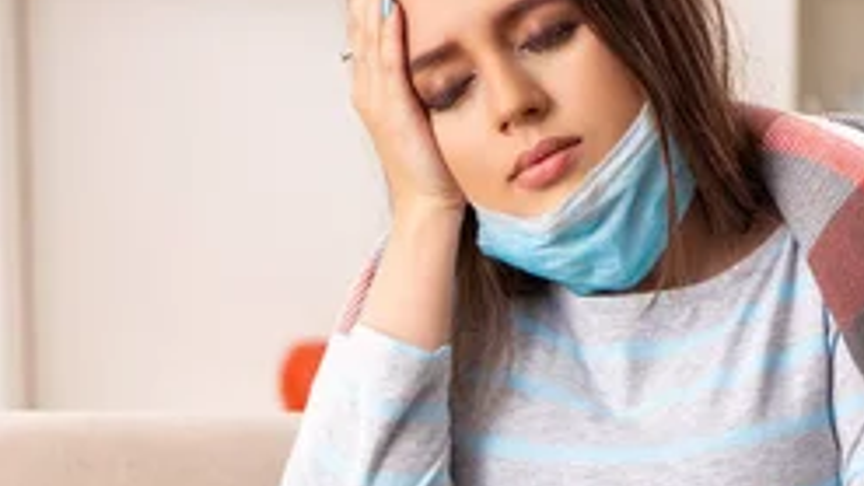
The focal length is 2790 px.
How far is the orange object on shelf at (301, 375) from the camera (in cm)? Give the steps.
Opposite edges: (311, 337), (285, 411)
Actual size ~ 13.1 cm
Size in the image = sqrt((311 - 285)**2 + (411 - 337)**2) = 78 px
Distance = focal length * actual size / size in the image = 2790 * 13.1 / 78 = 468.6 cm
